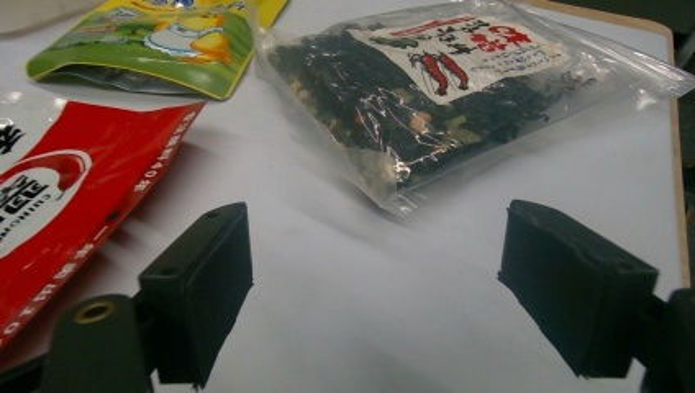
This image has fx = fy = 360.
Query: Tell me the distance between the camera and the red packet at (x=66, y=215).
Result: 16.6 cm
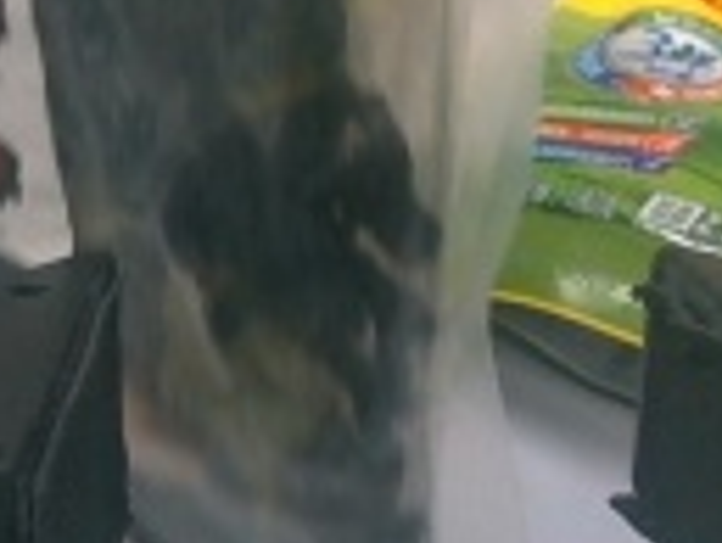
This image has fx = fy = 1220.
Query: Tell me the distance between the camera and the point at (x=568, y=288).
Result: 20.3 cm
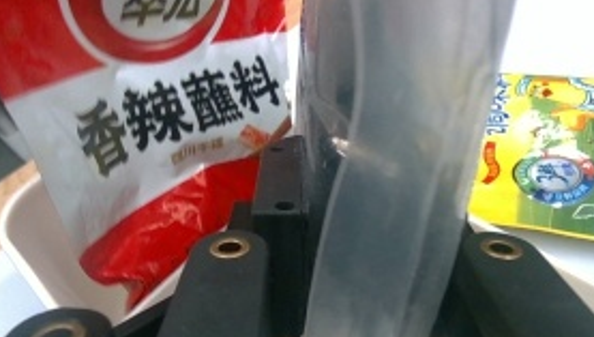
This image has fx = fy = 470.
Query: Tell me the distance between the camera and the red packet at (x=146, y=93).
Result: 19.9 cm
